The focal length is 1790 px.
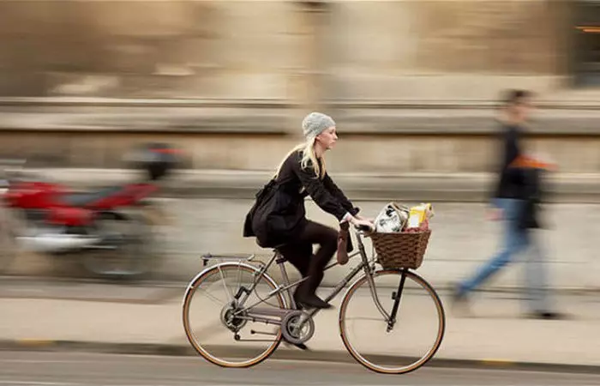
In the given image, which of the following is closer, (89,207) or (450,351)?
(450,351)

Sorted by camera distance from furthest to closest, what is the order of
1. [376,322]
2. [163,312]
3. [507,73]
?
[507,73] > [163,312] > [376,322]

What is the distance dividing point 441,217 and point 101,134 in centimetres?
367

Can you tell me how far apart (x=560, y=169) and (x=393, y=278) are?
6507 mm

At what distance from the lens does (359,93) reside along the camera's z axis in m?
17.7

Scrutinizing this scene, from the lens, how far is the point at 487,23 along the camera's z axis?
1733 cm

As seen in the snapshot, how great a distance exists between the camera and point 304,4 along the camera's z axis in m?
17.5

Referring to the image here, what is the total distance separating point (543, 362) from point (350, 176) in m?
6.07

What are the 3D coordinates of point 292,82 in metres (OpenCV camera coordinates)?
(-0.07, -1.10, 17.86)

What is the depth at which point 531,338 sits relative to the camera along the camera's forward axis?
13.3 meters

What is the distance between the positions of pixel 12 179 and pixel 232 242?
2.43 meters

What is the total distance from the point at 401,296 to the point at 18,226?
22.7 feet

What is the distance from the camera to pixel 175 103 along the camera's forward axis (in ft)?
59.7

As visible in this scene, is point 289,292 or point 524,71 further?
point 524,71

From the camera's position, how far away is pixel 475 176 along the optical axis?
1753 cm

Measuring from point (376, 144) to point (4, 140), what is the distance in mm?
3990

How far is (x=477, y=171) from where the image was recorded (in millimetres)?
17578

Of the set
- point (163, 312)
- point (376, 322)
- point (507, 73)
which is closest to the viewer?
point (376, 322)

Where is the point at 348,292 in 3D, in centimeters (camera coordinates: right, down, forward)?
(30, 63, 1123)

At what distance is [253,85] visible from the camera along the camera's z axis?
18.0 meters

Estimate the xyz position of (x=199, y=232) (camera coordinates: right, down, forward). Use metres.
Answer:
(-1.02, 0.40, 18.03)

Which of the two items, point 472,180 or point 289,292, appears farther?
point 472,180

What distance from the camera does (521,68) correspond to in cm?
1739
